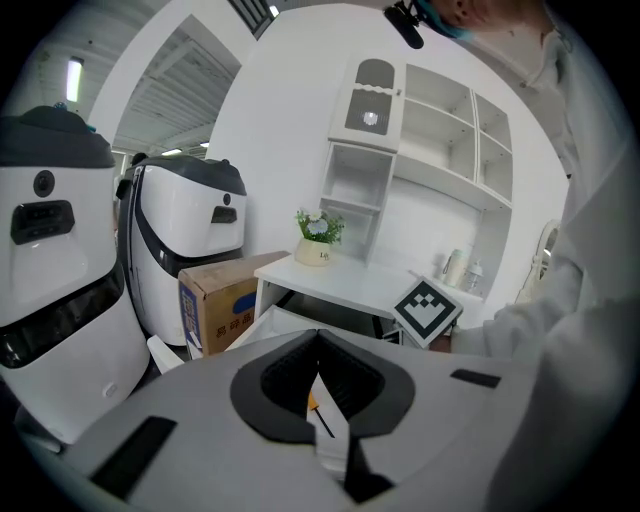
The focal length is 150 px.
From the lens, pixel x=274, y=204 is about 0.898 meters away.
Checking pixel x=202, y=153 against pixel x=428, y=337, the farther from the camera turns out to be pixel x=202, y=153.
The depth at pixel x=436, y=195 is 0.698 meters.
Looking through the camera, pixel x=357, y=152 is about 0.581 meters away.
Relative to the camera, pixel x=379, y=222 sits at a depth of 0.580 meters.
Seen from the camera, pixel x=275, y=272 lies at a depth of 0.354 meters.
